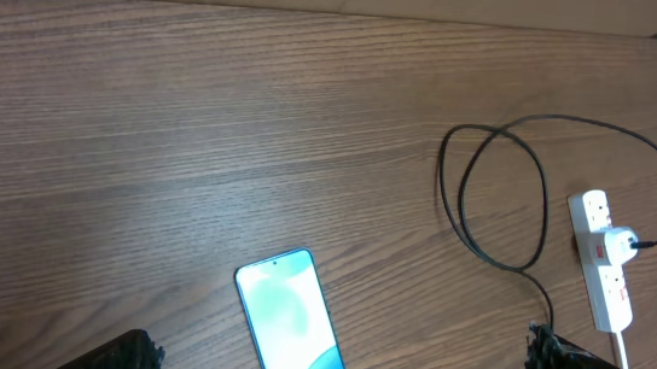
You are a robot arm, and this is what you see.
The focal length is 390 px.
the phone at x=278, y=283 lateral side: left
fingertips to the phone at x=278, y=283 along approach axis (mm): 229
